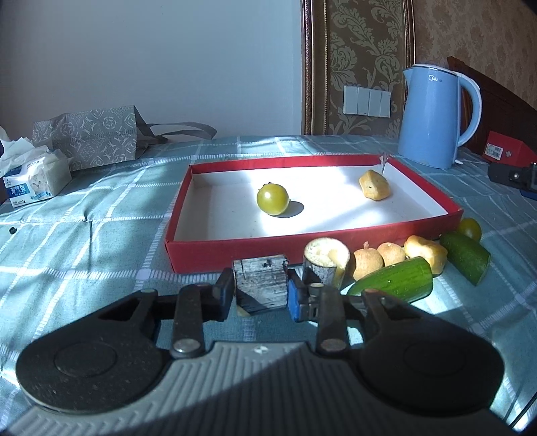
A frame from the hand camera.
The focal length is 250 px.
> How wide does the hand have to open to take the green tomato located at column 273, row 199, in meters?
0.035
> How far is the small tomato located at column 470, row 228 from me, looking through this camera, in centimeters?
20.3
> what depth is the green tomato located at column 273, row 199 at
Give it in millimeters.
262
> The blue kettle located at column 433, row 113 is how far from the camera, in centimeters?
41.9
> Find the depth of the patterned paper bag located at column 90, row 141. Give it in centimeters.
43.5
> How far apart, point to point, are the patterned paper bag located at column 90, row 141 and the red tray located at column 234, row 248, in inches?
18.2
